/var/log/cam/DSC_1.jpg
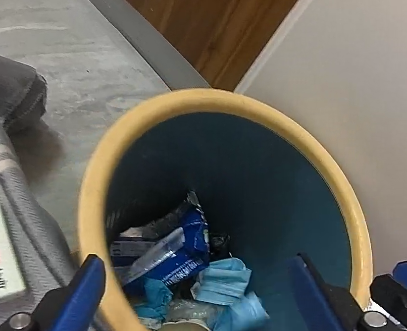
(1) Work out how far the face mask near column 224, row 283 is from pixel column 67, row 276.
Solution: 0.239 meters
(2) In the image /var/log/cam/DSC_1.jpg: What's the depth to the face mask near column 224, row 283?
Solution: 0.367 meters
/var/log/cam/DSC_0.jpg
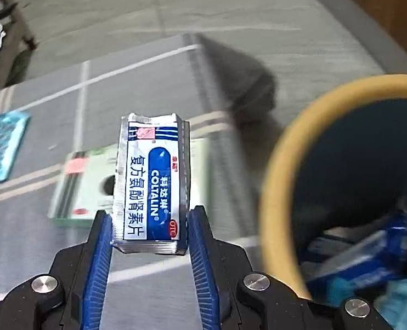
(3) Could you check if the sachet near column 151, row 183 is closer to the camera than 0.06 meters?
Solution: no
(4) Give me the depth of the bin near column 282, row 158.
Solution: 0.232 meters
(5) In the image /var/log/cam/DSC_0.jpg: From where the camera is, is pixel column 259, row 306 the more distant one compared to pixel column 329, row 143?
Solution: no
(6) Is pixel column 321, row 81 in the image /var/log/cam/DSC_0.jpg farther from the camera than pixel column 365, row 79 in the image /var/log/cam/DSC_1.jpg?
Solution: yes
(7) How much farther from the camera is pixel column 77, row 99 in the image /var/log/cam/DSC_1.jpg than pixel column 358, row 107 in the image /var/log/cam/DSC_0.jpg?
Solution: 0.275 meters
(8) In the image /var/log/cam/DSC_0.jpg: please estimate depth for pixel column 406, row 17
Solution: 0.469 meters
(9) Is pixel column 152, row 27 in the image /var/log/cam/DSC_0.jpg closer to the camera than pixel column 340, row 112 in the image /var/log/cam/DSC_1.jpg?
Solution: no
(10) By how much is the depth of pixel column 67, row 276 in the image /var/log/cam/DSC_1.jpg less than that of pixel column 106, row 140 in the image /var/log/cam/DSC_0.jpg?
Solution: 0.145 meters
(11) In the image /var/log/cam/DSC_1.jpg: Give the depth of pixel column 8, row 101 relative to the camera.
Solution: 0.311 meters
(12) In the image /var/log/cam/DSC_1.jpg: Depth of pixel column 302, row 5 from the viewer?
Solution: 0.266 meters
